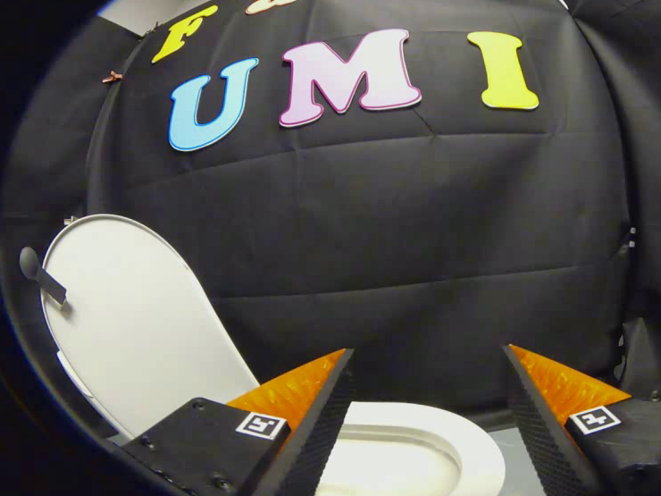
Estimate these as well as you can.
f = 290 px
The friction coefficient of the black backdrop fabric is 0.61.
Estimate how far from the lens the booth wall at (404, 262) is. approx. 64.6cm
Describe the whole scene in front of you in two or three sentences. A white toilet-like fixture with its lid raised stands in front of a black fabric backdrop. Large colourful cut-out letters, including a blue U, a pink M and a yellow I, decorate the backdrop. Two gripper fingers with orange sides and black-and-white square markers reach in from the bottom of the view.
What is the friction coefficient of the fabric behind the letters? It is 0.61.
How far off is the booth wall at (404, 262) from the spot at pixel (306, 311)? approx. 27.8cm
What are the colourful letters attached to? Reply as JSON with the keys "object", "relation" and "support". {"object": "colourful letters", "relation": "on", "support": "black backdrop"}
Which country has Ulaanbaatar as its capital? Ulaanbaatar is the capital of Mongolia.
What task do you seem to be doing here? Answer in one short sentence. I seem to be practising handling a toilet seat or lid with my gripper.
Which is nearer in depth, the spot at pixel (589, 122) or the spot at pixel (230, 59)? the spot at pixel (589, 122)
